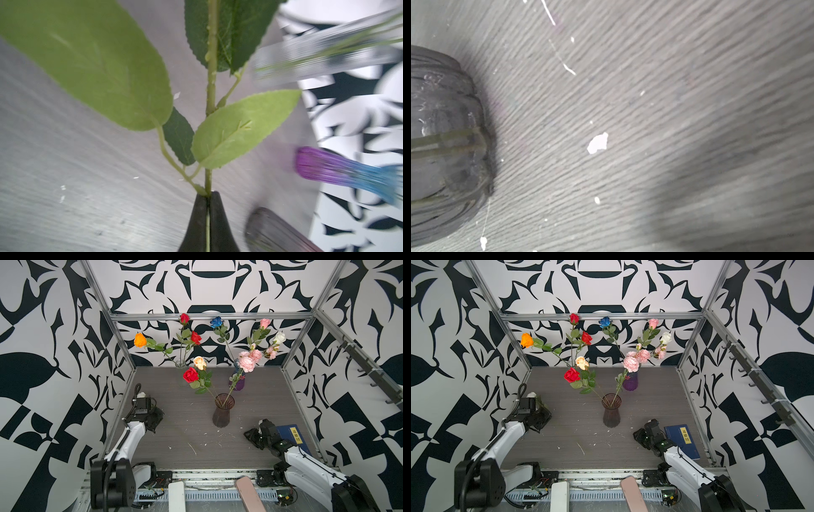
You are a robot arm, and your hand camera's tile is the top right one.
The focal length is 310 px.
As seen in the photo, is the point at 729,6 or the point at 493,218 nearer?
the point at 729,6

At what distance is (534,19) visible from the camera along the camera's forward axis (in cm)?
13.8

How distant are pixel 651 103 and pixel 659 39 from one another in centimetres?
1.9

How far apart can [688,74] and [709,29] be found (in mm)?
14

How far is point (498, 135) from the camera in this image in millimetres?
178

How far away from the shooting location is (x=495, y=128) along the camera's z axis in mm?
179

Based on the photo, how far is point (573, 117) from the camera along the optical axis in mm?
130

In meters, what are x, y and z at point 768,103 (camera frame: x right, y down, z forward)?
(0.040, -0.005, 0.073)

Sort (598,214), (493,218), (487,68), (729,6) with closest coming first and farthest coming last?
(729,6) → (598,214) → (487,68) → (493,218)

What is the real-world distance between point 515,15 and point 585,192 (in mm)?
81

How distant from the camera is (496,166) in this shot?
185 mm

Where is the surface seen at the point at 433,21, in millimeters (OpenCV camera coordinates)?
(-110, -62, 213)

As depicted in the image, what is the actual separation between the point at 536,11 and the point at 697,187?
96mm

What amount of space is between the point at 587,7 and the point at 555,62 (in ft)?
0.09

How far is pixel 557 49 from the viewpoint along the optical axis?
13.0 cm

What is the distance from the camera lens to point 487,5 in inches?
6.42

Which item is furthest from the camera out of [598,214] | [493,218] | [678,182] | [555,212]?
[493,218]

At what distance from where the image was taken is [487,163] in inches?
7.31

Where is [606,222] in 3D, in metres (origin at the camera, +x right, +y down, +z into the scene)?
(-0.002, 0.036, 0.126)

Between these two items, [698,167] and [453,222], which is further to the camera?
[453,222]

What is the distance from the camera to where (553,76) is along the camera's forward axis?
135 millimetres

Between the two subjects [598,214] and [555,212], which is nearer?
[598,214]
